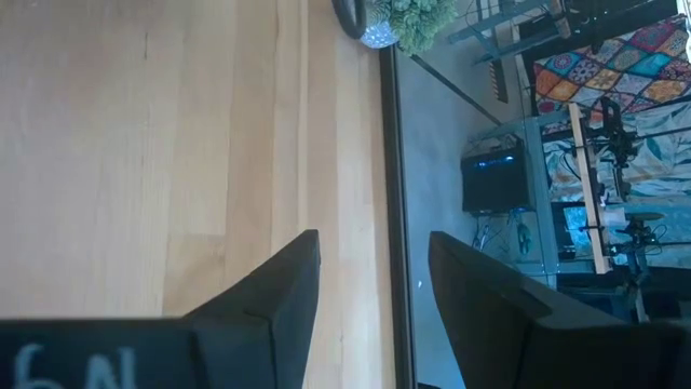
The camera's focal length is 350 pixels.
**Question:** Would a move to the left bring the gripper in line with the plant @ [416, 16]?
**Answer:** No.

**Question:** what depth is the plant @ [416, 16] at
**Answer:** 419 millimeters.

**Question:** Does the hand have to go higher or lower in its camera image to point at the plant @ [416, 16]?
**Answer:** Up.

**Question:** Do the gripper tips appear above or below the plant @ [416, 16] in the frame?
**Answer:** Below.

